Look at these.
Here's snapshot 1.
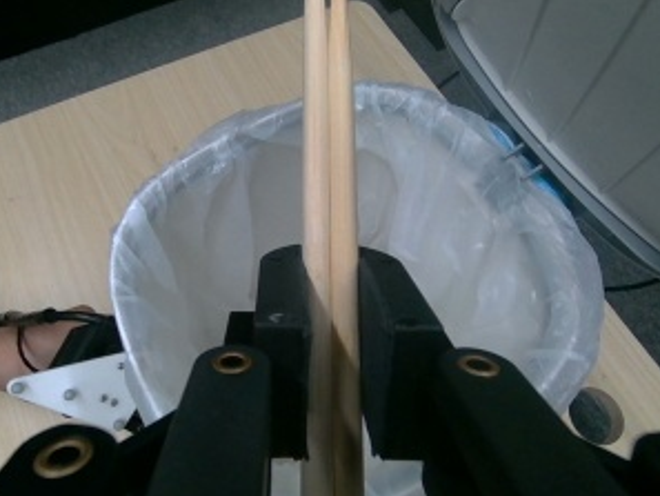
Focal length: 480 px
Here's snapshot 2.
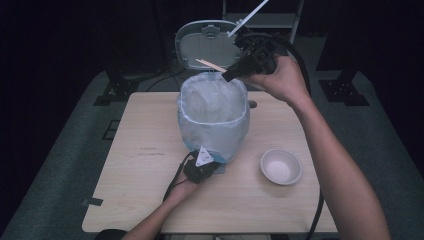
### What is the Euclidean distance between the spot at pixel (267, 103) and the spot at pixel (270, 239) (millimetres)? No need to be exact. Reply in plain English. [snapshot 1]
Straight-line distance, the spot at pixel (267, 103) to the spot at pixel (270, 239): 279 mm.

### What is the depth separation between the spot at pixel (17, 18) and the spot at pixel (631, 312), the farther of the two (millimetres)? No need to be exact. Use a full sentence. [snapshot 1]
The spot at pixel (631, 312) sits deeper in the scene than the spot at pixel (17, 18), by 248 mm.

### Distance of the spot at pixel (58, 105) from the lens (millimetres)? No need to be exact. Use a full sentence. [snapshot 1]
Along the camera's viewing axis, the spot at pixel (58, 105) is 516 mm out.

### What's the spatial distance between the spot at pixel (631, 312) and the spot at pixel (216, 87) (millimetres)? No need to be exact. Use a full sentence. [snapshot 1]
From the spot at pixel (631, 312) to the spot at pixel (216, 87) it is 1198 mm.

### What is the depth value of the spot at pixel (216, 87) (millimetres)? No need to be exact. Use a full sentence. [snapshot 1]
The distance between the lens and the spot at pixel (216, 87) is 556 mm.

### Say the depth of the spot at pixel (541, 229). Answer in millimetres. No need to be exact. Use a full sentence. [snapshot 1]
The spot at pixel (541, 229) appears at a camera distance of 246 mm.

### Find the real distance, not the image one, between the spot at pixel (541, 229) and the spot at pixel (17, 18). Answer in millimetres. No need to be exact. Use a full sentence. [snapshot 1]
The distance separating the spot at pixel (541, 229) and the spot at pixel (17, 18) is roughly 1258 mm.

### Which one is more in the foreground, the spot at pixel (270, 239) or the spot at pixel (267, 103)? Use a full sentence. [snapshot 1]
Between the spot at pixel (270, 239) and the spot at pixel (267, 103), the one closer to the camera is the spot at pixel (270, 239).

